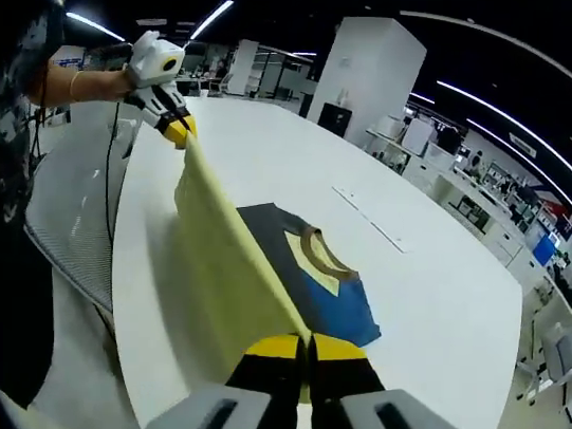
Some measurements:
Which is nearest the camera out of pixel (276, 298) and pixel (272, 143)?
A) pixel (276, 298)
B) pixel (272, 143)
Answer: A
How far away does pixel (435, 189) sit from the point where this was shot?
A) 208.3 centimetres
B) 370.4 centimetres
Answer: A
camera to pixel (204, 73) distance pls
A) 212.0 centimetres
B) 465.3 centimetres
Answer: B
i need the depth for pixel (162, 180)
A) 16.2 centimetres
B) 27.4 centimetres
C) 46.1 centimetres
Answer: C
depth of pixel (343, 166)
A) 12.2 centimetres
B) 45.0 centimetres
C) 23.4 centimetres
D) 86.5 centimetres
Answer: D
